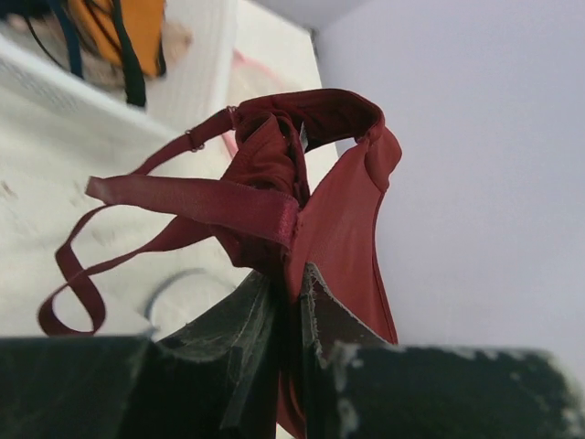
- Depth of pixel (428, 52) from the viewer?
A. 74cm
B. 44cm
C. 26cm
D. 16cm
- A
- Could you check which is nearer to the camera, pixel (41, 148) or pixel (171, 265)?
A. pixel (171, 265)
B. pixel (41, 148)
- B
- Compare the depth of pixel (278, 274) and pixel (477, 246); which is closer to the camera?
A. pixel (278, 274)
B. pixel (477, 246)
- A
- In three-dimensional space, how far apart are pixel (281, 155) and pixel (477, 246)?
A. 304cm
B. 64cm
C. 181cm
D. 108cm
- B
- Let me know the depth of pixel (281, 155).
A. 16cm
B. 32cm
- A
